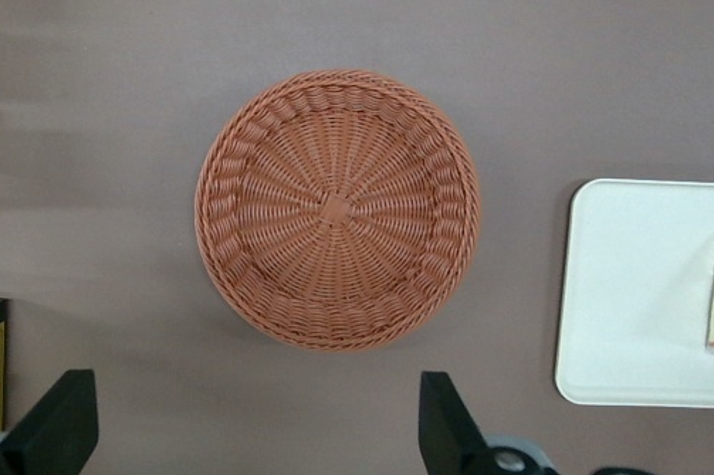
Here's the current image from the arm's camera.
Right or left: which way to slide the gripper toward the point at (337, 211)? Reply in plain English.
Pretty sure it's right.
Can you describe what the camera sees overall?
The camera looks down at a plain grey surface with a round, reddish-brown woven basket near the middle. Part of a white tray with rounded corners shows at the right edge. Dark gripper fingers reach in from the bottom, and a bit of something black and yellow is at the left edge.
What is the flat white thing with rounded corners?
It looks like a white tray, partly cut off by the edge of the photo.
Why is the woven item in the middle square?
It isn't square; it's round.
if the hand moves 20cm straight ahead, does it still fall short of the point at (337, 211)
Yep.
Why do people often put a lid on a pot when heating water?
A lid keeps heat and steam in, so the water boils sooner.
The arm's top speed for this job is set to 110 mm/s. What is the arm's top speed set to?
110 mm/s
